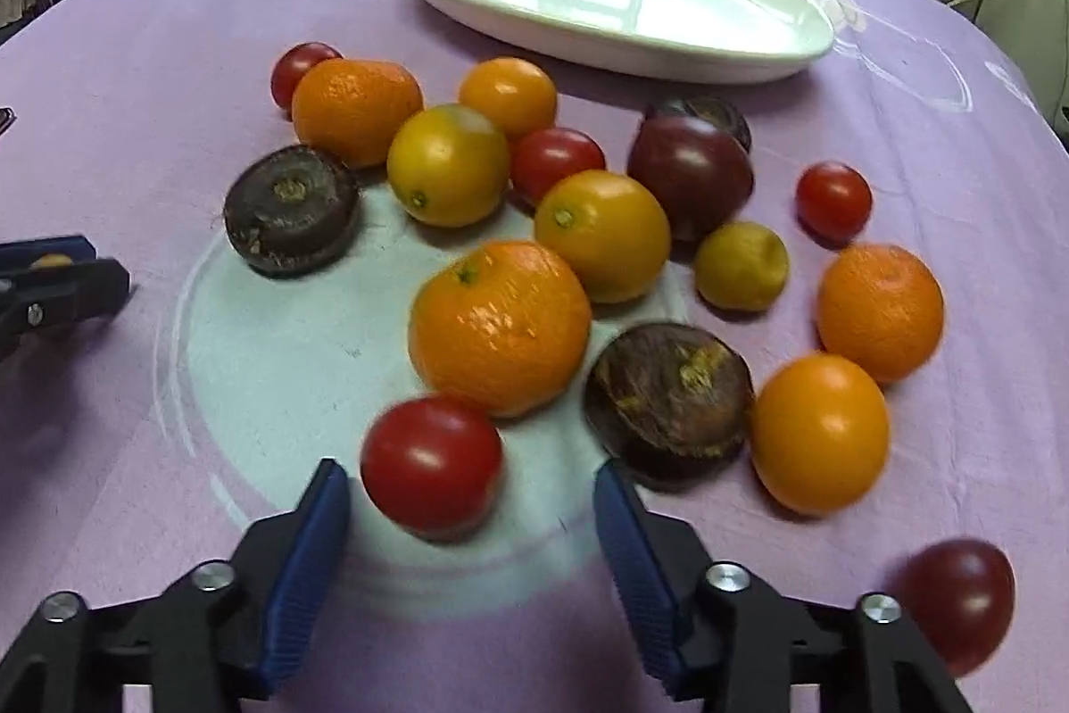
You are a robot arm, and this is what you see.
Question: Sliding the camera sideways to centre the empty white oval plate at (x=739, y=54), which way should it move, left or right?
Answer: right

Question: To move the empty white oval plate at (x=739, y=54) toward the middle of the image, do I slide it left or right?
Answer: left

